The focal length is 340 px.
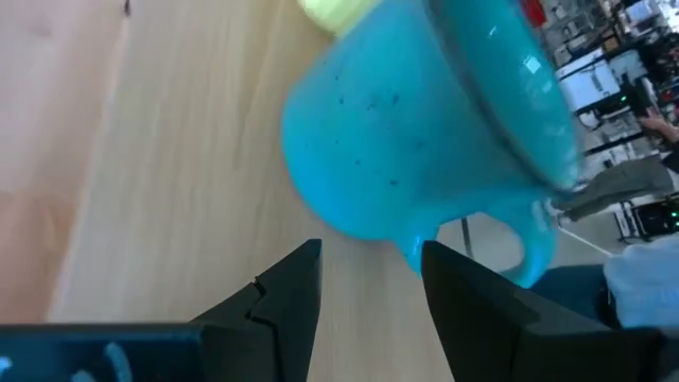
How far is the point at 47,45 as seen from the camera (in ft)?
0.925

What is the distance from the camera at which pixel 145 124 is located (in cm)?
13.0

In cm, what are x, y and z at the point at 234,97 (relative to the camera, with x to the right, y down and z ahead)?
(-5.1, -4.6, 16.1)

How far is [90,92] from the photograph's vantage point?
0.961 feet

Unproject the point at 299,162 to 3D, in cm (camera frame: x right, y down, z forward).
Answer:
(-2.0, -1.5, 16.1)

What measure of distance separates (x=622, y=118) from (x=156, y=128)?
4.168 meters

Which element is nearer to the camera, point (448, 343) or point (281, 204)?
point (448, 343)

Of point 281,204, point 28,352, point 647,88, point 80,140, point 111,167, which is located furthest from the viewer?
point 647,88

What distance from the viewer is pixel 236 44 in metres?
0.172

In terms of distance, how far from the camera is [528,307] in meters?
0.064

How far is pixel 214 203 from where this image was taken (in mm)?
138

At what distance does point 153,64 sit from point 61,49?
0.754 ft

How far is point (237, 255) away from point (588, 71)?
14.610 ft

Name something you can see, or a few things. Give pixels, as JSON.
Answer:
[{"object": "handle", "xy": [527, 246]}, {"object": "mug", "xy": [425, 138]}]

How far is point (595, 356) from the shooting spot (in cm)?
4.3

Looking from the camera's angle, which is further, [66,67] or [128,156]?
[66,67]

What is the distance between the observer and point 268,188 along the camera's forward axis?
0.158m

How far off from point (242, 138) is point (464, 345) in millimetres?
123
